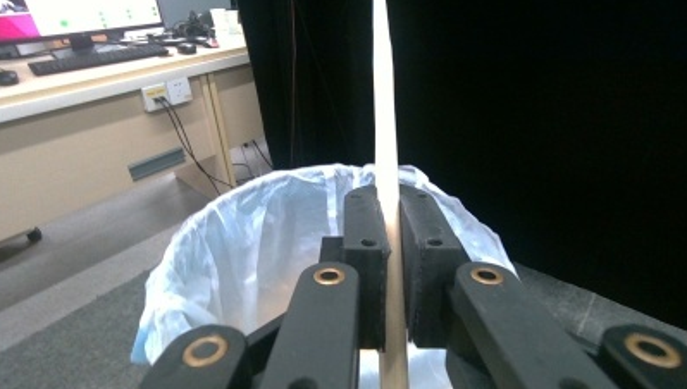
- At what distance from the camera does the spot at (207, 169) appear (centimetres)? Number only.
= 162.9
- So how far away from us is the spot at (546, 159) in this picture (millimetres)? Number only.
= 1070
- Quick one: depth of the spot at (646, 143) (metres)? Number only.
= 0.895
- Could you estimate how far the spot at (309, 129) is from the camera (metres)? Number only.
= 1.489
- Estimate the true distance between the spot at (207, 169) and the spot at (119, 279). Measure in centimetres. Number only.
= 55.2
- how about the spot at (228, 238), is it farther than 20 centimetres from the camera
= Yes
